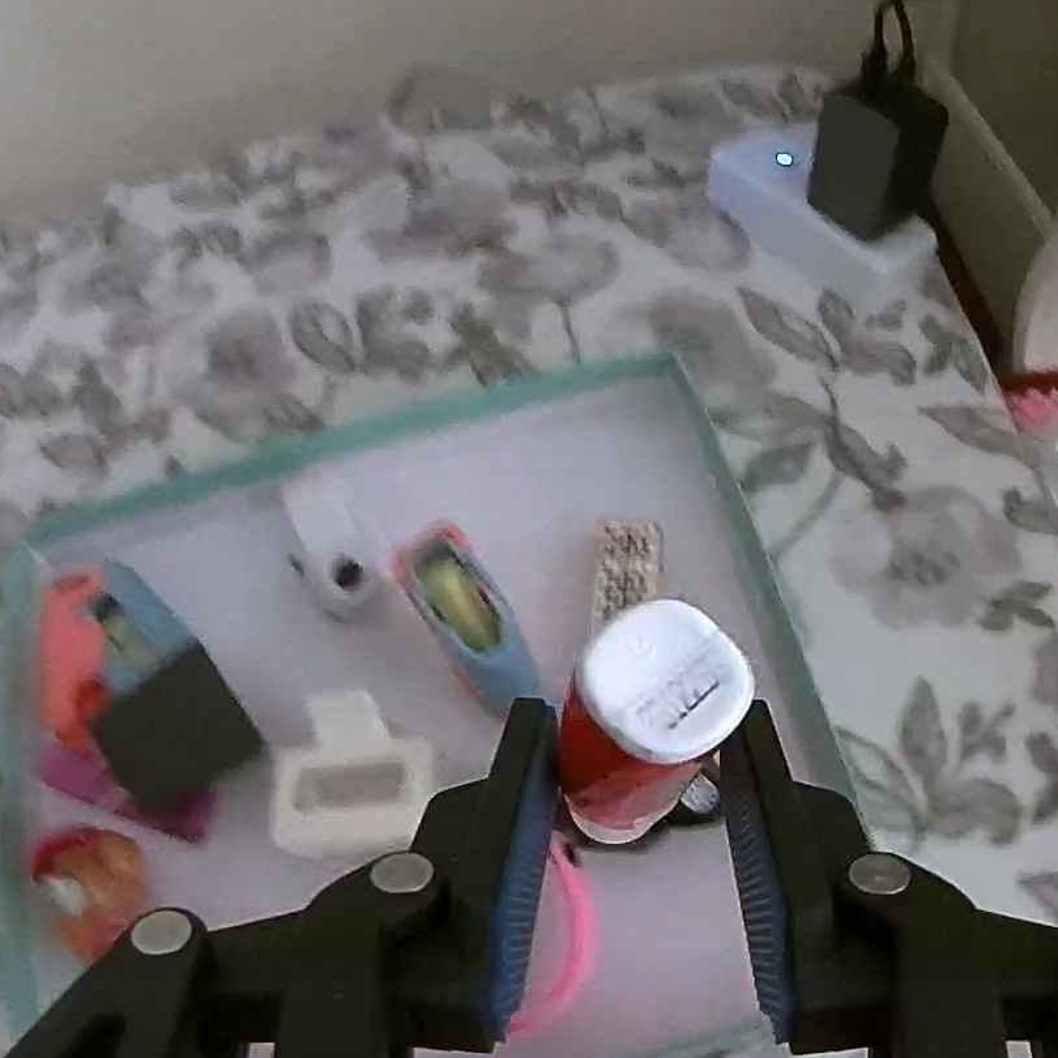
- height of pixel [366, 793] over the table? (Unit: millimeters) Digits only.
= 29
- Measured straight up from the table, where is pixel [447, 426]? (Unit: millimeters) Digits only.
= 18
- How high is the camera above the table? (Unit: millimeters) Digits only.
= 261
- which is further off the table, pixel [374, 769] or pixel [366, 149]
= pixel [374, 769]
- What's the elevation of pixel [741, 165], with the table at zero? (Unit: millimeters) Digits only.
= 30
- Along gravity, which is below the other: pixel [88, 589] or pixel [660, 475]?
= pixel [660, 475]
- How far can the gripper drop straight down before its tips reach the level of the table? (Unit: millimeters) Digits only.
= 131
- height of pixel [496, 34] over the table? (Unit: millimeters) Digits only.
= 29
